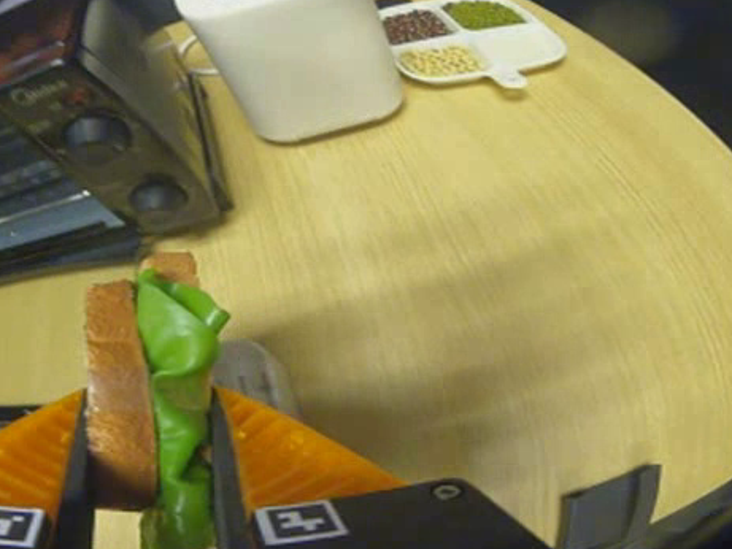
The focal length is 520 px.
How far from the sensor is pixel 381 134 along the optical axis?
15.11 inches

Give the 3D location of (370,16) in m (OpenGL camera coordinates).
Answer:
(0.017, 0.186, -0.302)

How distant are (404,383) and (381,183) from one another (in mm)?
156

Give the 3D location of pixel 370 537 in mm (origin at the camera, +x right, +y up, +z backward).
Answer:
(5, -48, -75)

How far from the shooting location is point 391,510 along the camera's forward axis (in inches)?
3.28

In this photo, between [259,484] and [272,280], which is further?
[272,280]

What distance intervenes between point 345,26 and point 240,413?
0.910 ft

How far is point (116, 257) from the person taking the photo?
33.5cm

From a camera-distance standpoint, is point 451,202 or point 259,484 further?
point 451,202

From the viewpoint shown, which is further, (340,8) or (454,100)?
(454,100)

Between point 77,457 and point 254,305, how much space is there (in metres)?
0.23

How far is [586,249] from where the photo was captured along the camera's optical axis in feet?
1.03

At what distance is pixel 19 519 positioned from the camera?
6.2 centimetres

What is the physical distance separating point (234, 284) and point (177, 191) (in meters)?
0.08

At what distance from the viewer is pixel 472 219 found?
0.33 metres

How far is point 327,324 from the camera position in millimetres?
310

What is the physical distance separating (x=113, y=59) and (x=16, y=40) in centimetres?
6.2

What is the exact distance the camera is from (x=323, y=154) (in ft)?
1.25

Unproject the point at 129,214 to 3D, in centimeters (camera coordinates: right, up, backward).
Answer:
(-14.9, 4.3, -30.3)

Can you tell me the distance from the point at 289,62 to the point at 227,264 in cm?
15.9

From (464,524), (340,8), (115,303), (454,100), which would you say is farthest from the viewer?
(454,100)

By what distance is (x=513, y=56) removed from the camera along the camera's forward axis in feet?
1.31

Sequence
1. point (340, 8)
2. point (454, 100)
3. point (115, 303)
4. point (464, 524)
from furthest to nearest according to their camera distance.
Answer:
point (454, 100)
point (340, 8)
point (115, 303)
point (464, 524)
